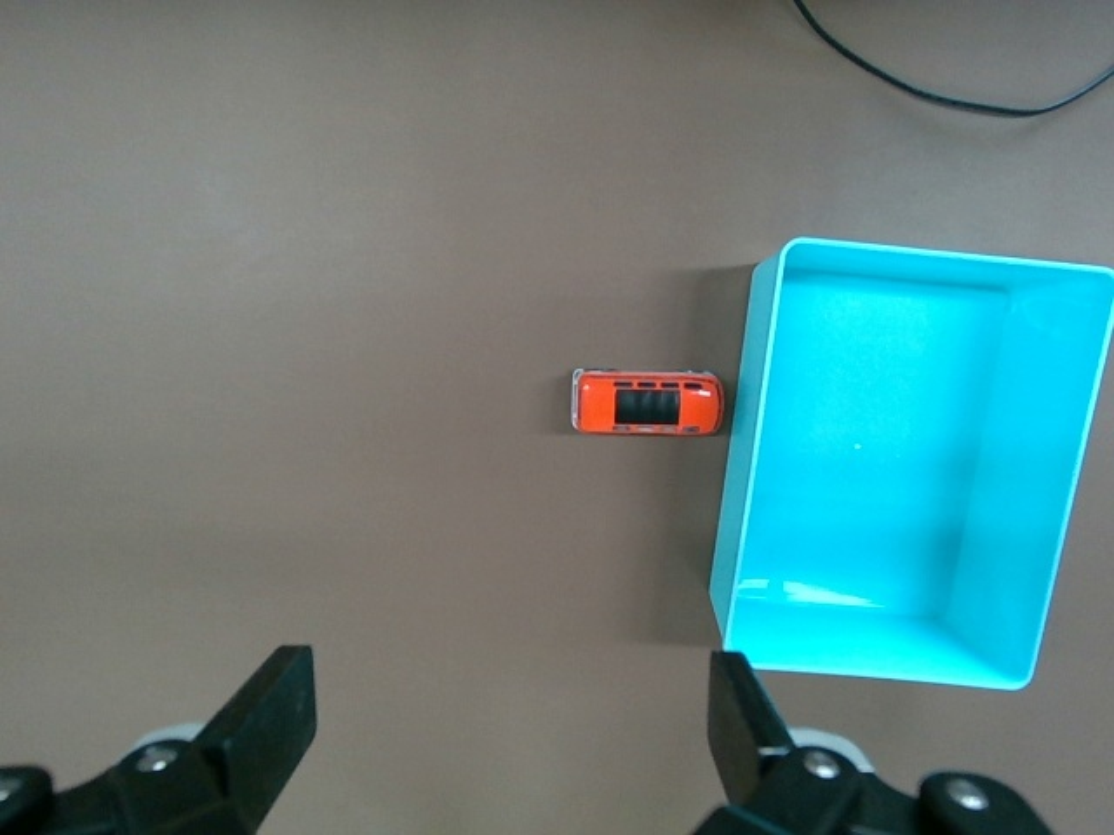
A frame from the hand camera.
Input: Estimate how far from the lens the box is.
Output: Its depth is about 58.8 cm.
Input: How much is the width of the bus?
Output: It's about 4.6 cm across.
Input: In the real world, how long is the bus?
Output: Somewhere around 11.8 cm.
